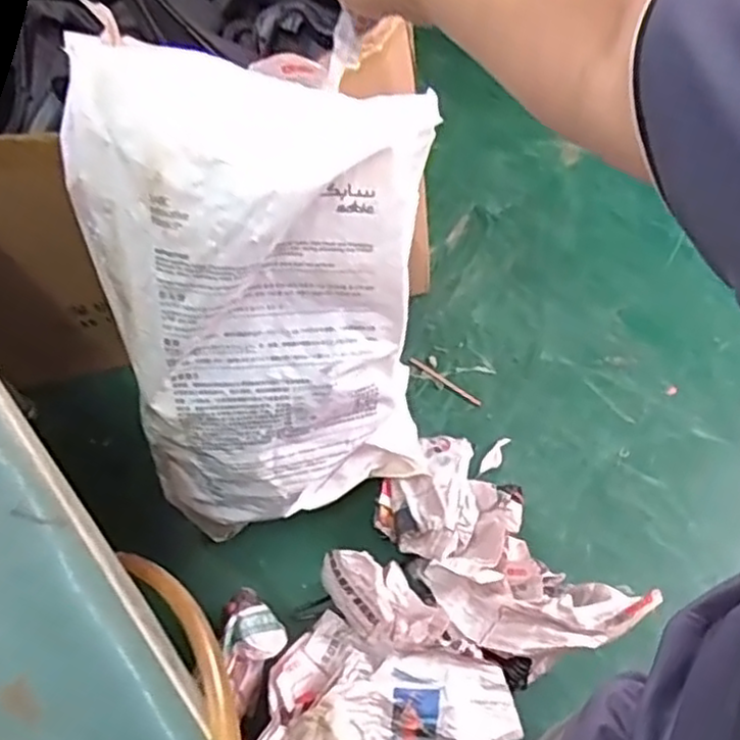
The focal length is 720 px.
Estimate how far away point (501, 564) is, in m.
0.988
